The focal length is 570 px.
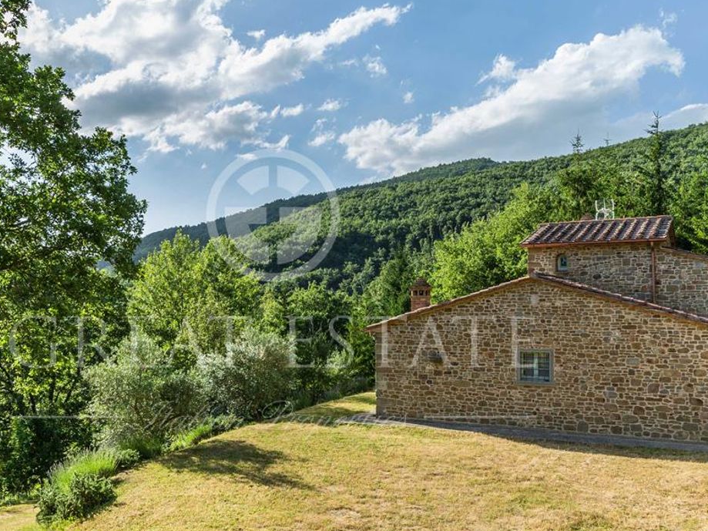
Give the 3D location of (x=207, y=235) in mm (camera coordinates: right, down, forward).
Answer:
(-10710, -2043, 39514)

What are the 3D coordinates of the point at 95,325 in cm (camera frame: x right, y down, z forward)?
(-663, 155, 1354)

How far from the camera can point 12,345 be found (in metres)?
8.82

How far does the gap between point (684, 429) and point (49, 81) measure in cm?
1494

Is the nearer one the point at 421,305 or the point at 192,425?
the point at 192,425

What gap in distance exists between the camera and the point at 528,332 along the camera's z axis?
15.1 meters

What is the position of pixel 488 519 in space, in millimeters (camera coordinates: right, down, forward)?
(1891, 3767, 8494)

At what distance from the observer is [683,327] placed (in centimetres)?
1392

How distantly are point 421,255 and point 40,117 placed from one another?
5118 cm

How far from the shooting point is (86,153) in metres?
9.33

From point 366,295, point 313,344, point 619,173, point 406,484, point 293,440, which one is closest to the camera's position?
point 406,484

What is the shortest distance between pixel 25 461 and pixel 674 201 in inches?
1300

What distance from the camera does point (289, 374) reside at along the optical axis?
19.5 metres

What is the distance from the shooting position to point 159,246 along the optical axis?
30.4 metres

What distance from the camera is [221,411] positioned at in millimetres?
17563

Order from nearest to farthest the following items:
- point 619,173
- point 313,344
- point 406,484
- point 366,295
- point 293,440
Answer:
point 406,484
point 293,440
point 313,344
point 619,173
point 366,295

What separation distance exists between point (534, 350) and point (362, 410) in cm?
583

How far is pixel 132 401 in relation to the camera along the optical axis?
14.2 m

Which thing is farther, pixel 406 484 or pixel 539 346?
pixel 539 346

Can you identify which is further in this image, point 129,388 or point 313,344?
point 313,344

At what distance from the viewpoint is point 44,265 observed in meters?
8.58

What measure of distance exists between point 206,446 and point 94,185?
7.36 metres

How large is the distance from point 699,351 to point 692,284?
3731 millimetres
